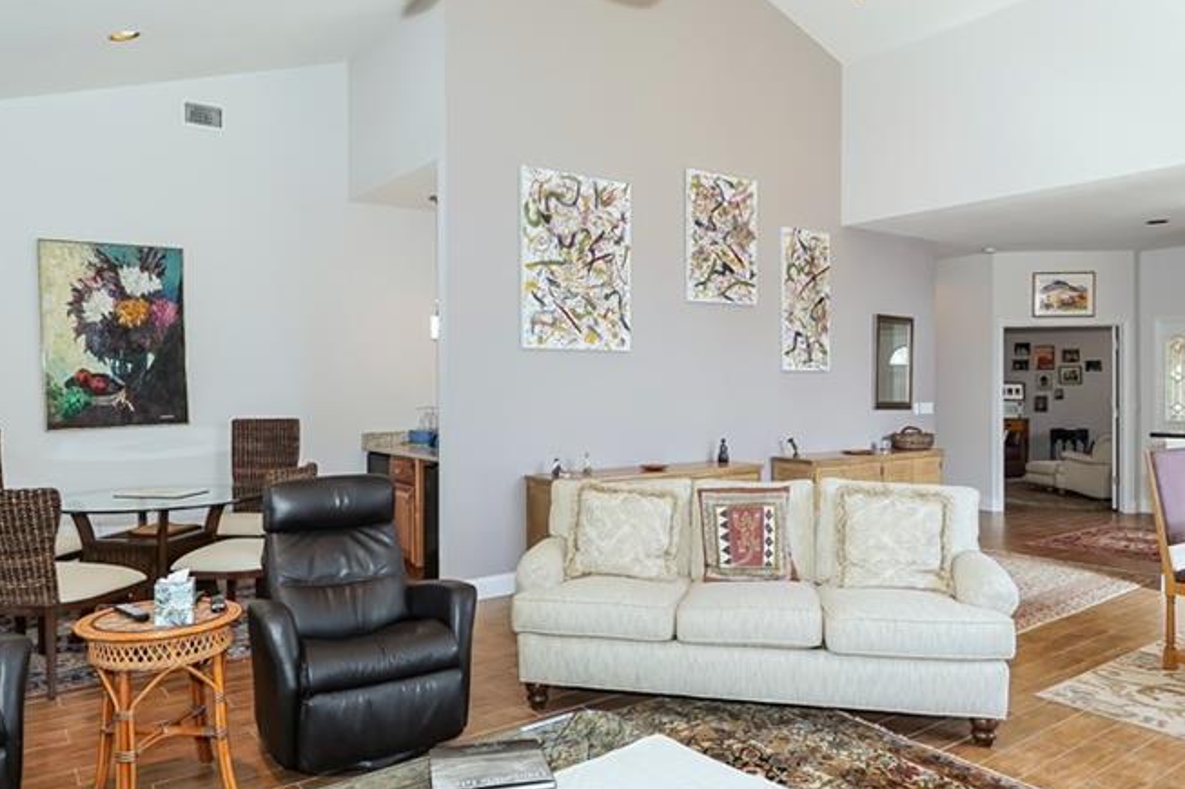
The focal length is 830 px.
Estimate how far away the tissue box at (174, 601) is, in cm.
274.0
